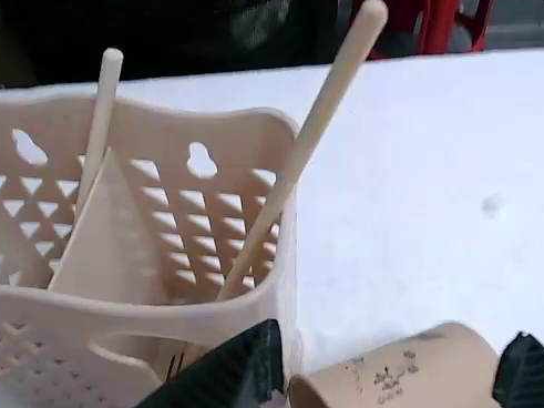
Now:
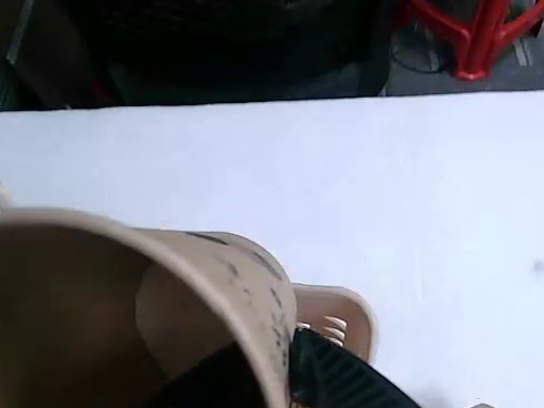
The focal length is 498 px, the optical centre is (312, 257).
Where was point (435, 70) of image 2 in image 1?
hidden
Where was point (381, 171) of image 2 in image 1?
[336, 127]
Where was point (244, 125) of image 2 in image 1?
[197, 94]
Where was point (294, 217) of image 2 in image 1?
hidden
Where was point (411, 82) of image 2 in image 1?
hidden
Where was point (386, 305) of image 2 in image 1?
[347, 247]
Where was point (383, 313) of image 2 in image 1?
[345, 254]
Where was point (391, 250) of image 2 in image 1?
[350, 196]
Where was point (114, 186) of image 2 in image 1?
hidden
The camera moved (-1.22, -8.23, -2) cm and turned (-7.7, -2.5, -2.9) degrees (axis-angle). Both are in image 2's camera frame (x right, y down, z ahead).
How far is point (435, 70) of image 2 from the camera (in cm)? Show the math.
Match in image 1: hidden, so can't triangulate
Depth ≈ 124.7 cm
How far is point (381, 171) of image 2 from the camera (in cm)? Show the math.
Match in image 1: (336, 127)
Lens distortion: small
With the camera's turn undone = (336, 127) rotated by (7.7, 2.5, 2.9) degrees = (368, 54)
Disparity in y = 54 - 171 = -117 px
Pixels from centre = 54 - 257 = -203 px
Depth = (focal length * move down - pixels from centre * move ahead) / disparity = (498 * (-8.23) - (-203) * (-2)) / (-117) = (-4098.54 - 406) / (-117) = -4504.54 / (-117) = 38.5 cm
